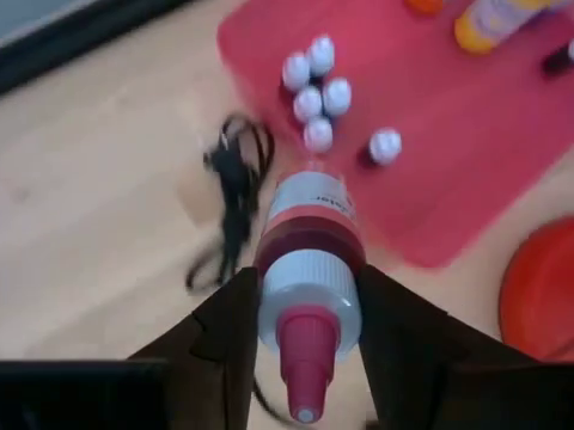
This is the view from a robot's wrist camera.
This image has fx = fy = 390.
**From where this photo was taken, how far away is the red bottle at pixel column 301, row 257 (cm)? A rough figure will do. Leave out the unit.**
10

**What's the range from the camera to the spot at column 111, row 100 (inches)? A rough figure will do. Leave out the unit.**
11

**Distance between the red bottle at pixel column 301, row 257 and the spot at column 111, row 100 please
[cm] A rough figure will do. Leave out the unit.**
23

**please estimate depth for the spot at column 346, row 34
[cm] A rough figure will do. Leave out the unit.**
29

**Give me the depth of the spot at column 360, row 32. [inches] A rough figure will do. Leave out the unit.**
11

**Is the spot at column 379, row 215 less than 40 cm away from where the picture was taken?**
Yes.

